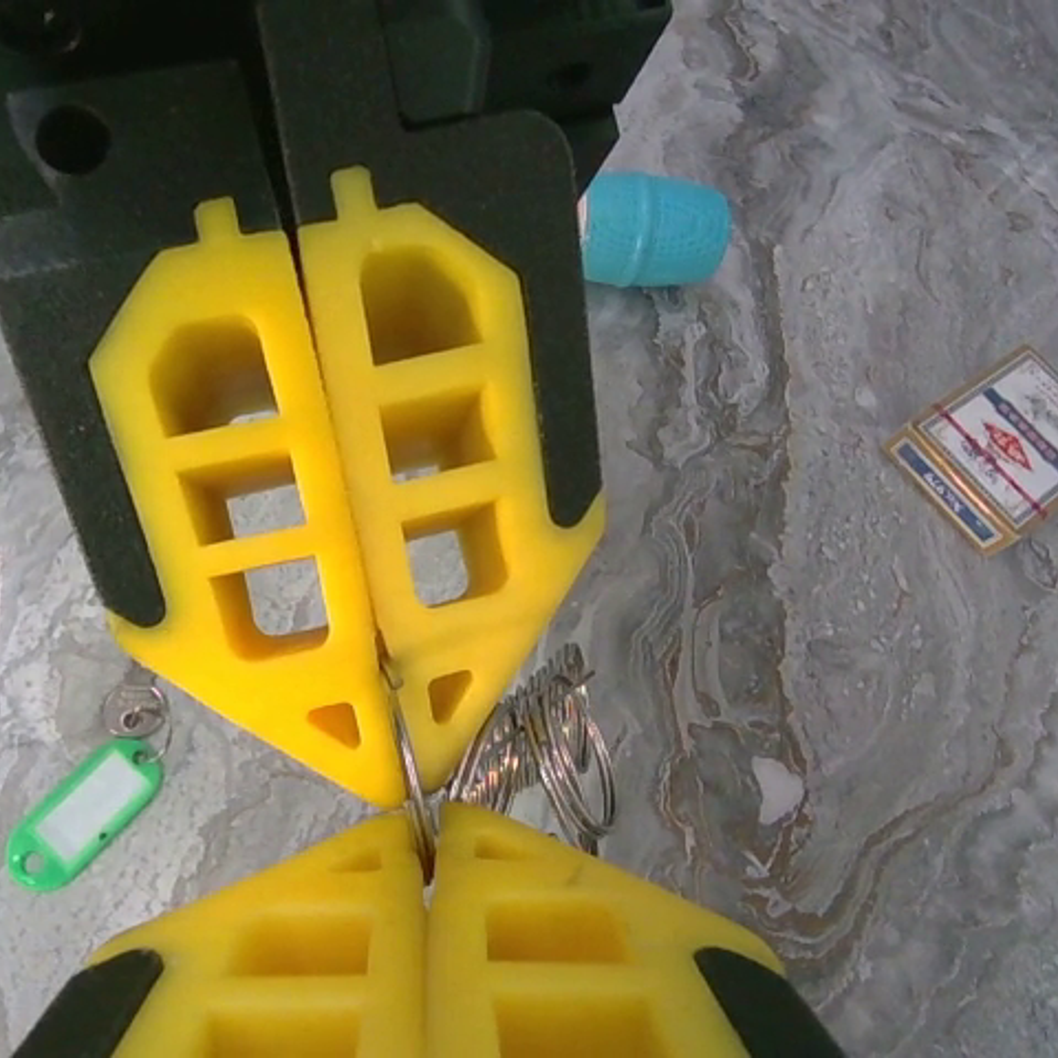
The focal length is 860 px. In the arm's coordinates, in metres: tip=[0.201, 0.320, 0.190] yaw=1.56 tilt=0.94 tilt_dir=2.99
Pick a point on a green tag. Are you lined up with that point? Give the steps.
Green tag: pixel (84, 812)
Spot straight below the gripper: (309, 936)
Offset right in the picture ≈ -0.065 m
Offset up in the picture ≈ 0.031 m
Picture right, in the arm's axes = (cos(yaw), sin(yaw)) = (cos(1.56), sin(1.56)) = (0.011, 1.000)
Picture up, in the arm's axes = (-sin(yaw), cos(yaw)) = (-1.000, 0.011)
Move = offset right * picture right + offset up * picture up = -0.065 * (0.011, 1.000) + 0.031 * (-1.000, 0.011) = (-0.032, -0.065) m
New position = tip + move = (0.201, 0.320) + (-0.032, -0.065) = (0.169, 0.255) m
Distance to move = sqrt((-0.032)^2 + (-0.065)^2) = 0.072 m
Lined up (within 0.02 m)? 0.072 >= 0.02, so no
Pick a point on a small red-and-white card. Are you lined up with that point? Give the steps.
Small red-and-white card: pixel (1003, 448)
Spot straight below the gripper: (309, 936)
Offset right in the picture ≈ 0.266 m
Offset up in the picture ≈ 0.173 m
Picture right, in the arm's axes = (cos(yaw), sin(yaw)) = (cos(1.56), sin(1.56)) = (0.011, 1.000)
Picture up, in the arm's axes = (-sin(yaw), cos(yaw)) = (-1.000, 0.011)
Move = offset right * picture right + offset up * picture up = 0.266 * (0.011, 1.000) + 0.173 * (-1.000, 0.011) = (-0.170, 0.268) m
New position = tip + move = (0.201, 0.320) + (-0.170, 0.268) = (0.031, 0.588) m
Distance to move = sqrt((-0.170)^2 + 0.268^2) = 0.317 m
Lined up (within 0.02 m)? 0.317 >= 0.02, so no
